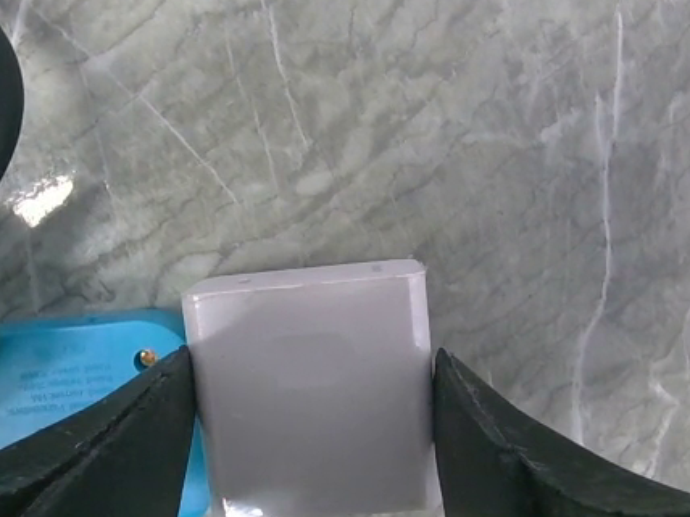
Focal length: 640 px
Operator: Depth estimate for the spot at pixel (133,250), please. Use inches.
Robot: That's 6.4 inches.
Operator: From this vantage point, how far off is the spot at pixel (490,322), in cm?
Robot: I'd estimate 17.7 centimeters.
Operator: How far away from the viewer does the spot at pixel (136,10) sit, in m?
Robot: Its depth is about 0.157 meters.
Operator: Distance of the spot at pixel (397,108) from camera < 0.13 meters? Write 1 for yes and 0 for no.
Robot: 0
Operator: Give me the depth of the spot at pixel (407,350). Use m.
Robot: The depth is 0.142 meters.
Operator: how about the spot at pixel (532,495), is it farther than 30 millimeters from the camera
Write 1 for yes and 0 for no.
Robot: 1
